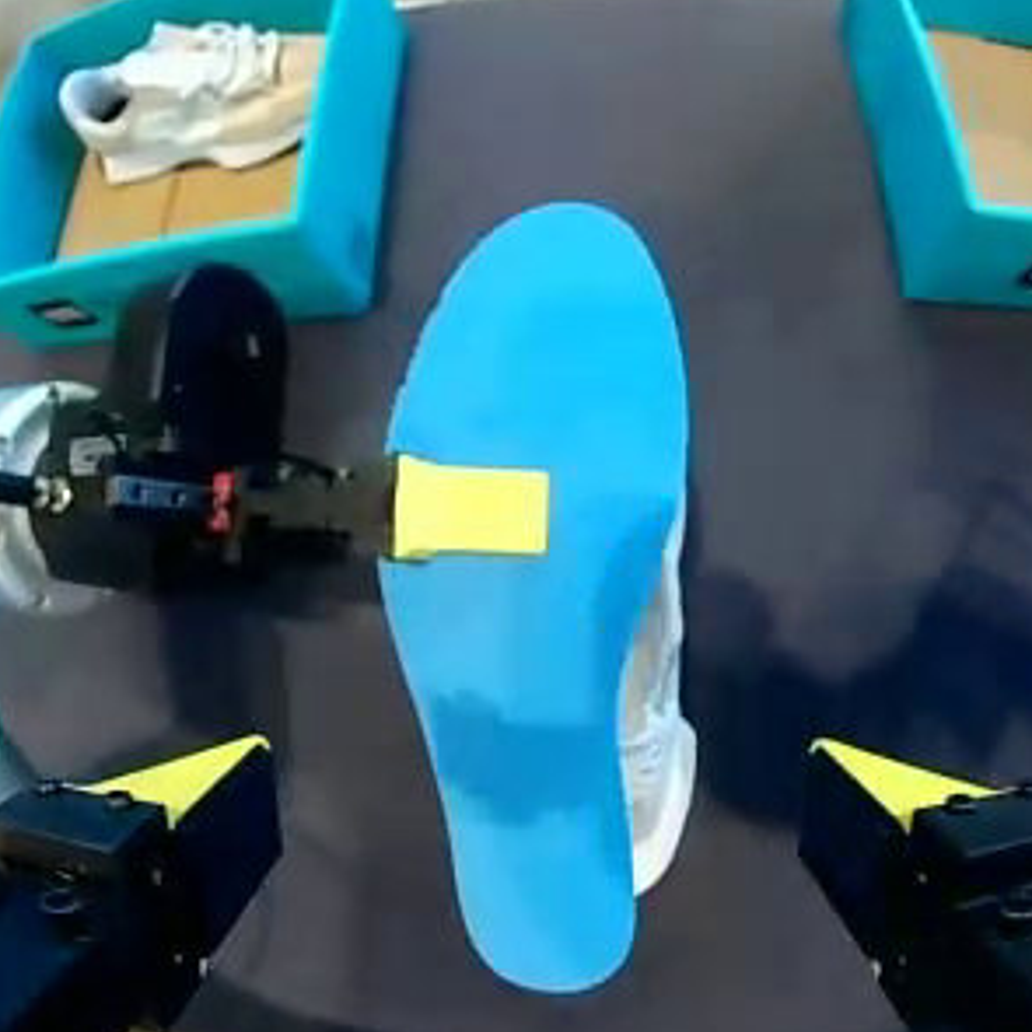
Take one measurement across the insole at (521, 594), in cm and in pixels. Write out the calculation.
Physical size ≈ 7.5 cm
Edges: (382, 585), (644, 603)
Apparent size = √((644 − 382)² + (603 − 585)²) = 263 px
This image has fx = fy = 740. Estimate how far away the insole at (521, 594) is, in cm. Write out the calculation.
Distance = focal length × physical size / apparent size = 740 × 7.5 / 263 = 21.1 cm
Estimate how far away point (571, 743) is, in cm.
20.2
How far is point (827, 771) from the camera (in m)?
0.099
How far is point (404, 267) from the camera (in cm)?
54.9
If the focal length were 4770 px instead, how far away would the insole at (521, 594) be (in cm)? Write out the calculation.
Distance = focal length × physical size / apparent size = 4770 × 7.5 / 263 = 136.0 cm
